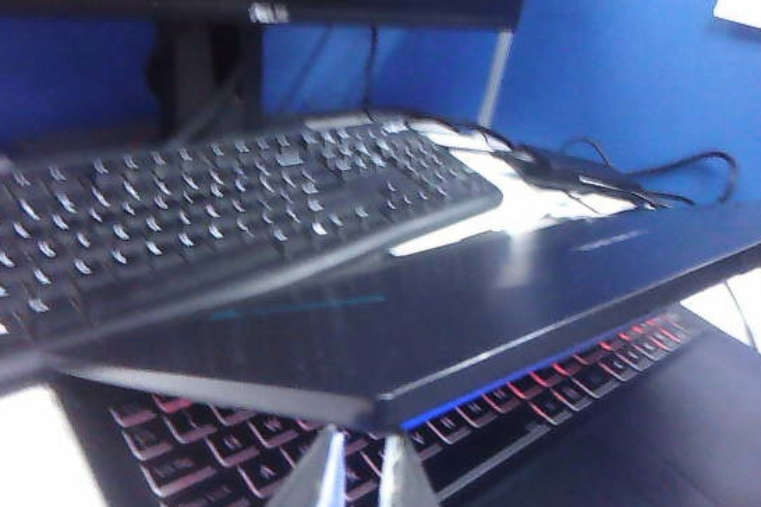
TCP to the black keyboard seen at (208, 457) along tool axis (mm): 101
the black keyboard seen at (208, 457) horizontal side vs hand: left
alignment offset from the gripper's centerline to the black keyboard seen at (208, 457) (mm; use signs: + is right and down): [-77, 138]
